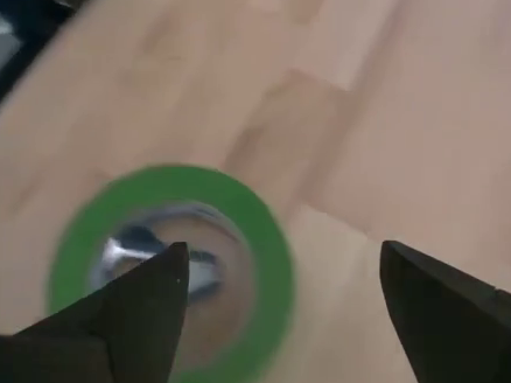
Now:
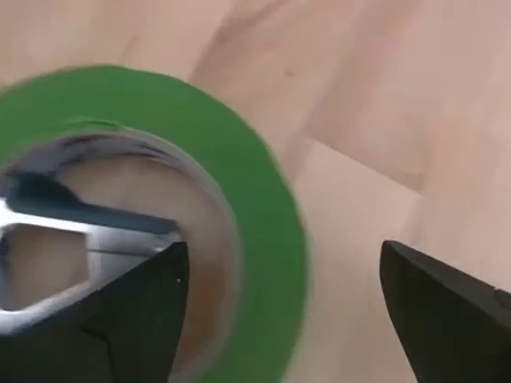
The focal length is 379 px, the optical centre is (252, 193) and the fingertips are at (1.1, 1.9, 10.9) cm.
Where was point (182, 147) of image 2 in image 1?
[218, 209]
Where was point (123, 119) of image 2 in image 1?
[184, 195]
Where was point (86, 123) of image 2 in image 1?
[164, 197]
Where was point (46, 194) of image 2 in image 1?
[142, 236]
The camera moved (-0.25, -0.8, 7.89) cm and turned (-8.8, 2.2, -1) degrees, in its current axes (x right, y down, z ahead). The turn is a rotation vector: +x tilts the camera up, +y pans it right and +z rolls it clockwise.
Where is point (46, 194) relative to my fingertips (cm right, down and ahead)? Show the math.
Same point in image 1: (142, 236)
Lens distortion: small
With the camera's turn undone = (142, 236) rotated by (8.8, -2.2, 1) degrees = (126, 176)
Parallax in x = 126 - 46 = 80 px
Pixels from centre = 126 - 252 = -126 px
Depth = (focal length × move right - pixels from centre × move ahead) / parallax = (379 × (-0.25) - (-126) × 7.89) / 80 = (-94.75 - (-994.14)) / 80 = 899.39 / 80 = 11.2 cm
Right of the camera = (x - centre x) × depth / focal length = (46 - 252) × 11.2 / 379 = -6.1 cm
Down from the camera = (y - centre y) × depth / focal length = (194 - 193) × 11.2 / 379 = 0.0 cm
From the fingertips = (right, down, depth) - fingertips = (-6.1, 0.0, 11.2) - (1.1, 1.9, 10.9) = (-7.2, -1.9, 0.3) cm
Between the fingers? no
